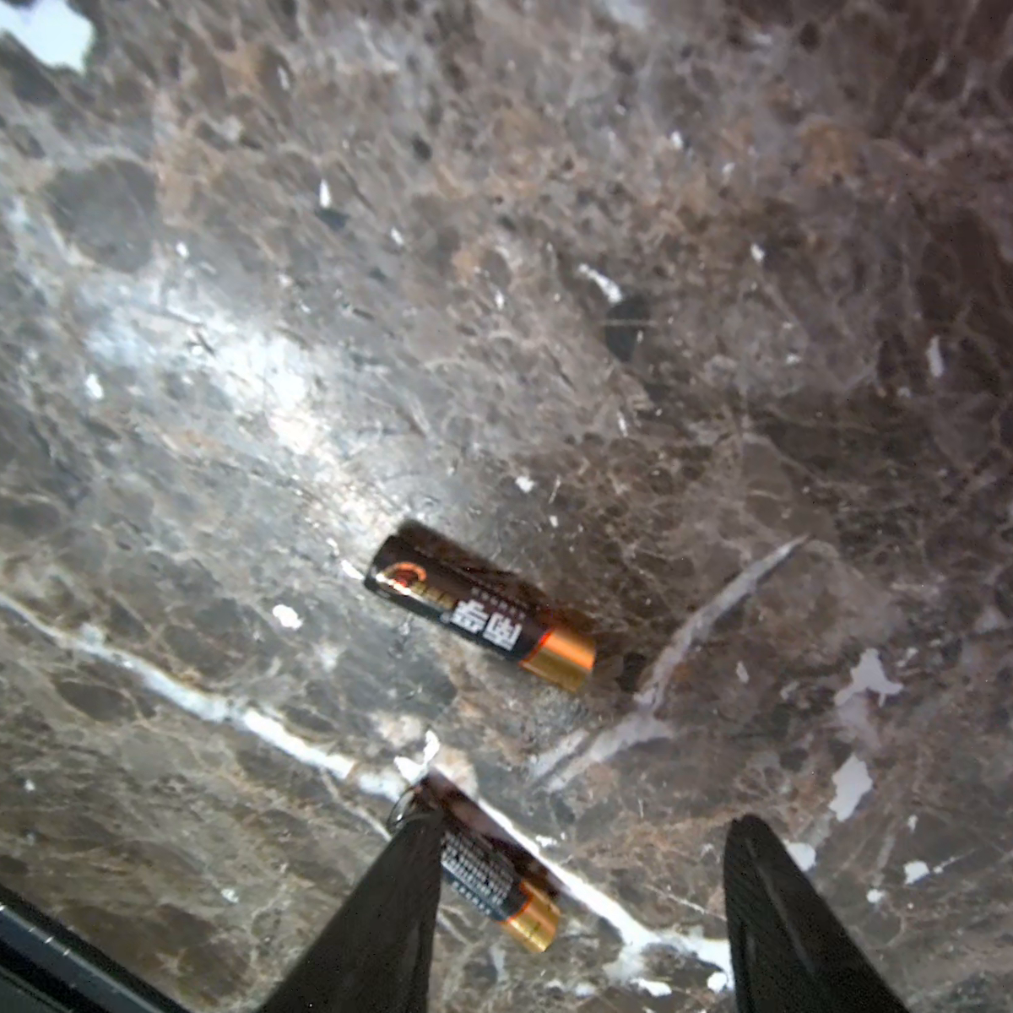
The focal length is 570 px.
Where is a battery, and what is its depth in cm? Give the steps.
Location: (419, 582)
Edge pixels: (374, 558), (591, 669)
Size in the image = sqrt((591 - 374)**2 + (669 - 558)**2) = 244 px
True size ~ 4.2 cm
Distance from the camera = focal length * true size / size in the image = 570 * 4.2 / 244 = 9.8 cm
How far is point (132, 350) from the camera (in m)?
0.096
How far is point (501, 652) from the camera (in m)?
0.102
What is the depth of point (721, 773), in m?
0.121
